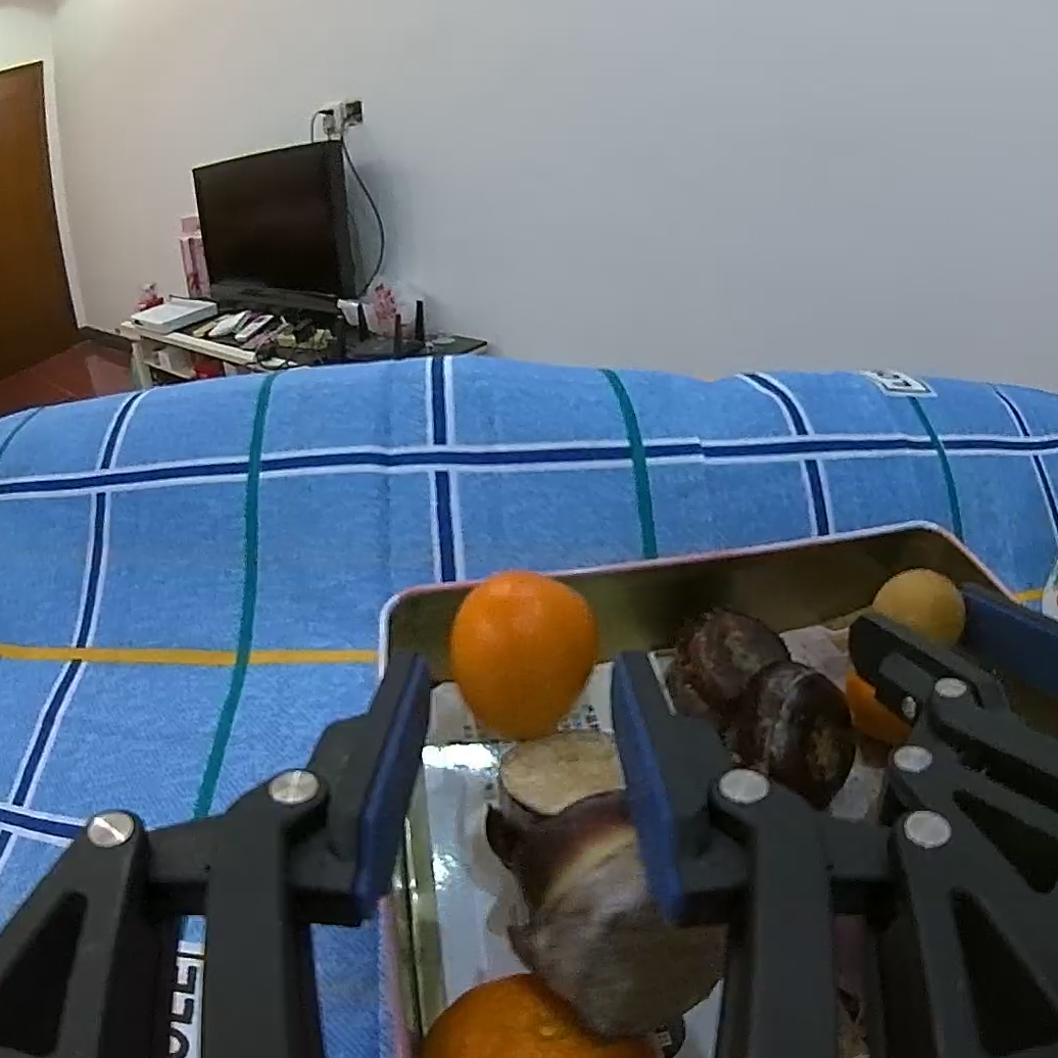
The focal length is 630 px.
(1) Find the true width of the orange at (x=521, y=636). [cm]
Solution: 3.2
